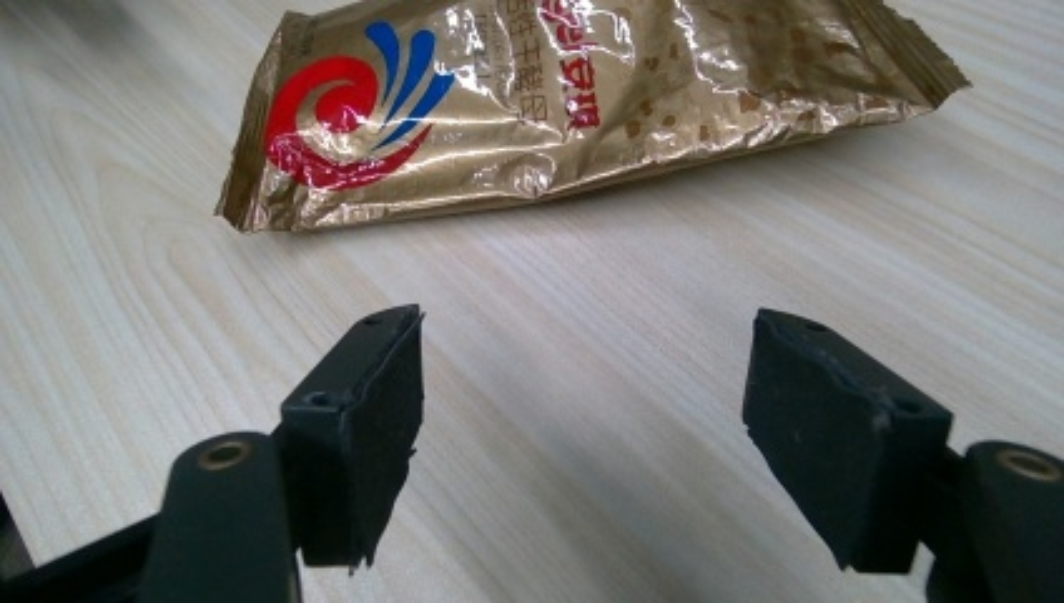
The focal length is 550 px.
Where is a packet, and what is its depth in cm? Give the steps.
Location: (565, 101)
Edge pixels: (242, 128), (929, 42)
Apparent size = √((929 - 242)² + (128 - 42)²) = 692 px
Real size ≈ 19.4 cm
Depth = focal length · real size / apparent size = 550 · 19.4 / 692 = 15.4 cm
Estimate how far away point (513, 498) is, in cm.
12.7
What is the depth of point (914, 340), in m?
0.132
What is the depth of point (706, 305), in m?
0.142
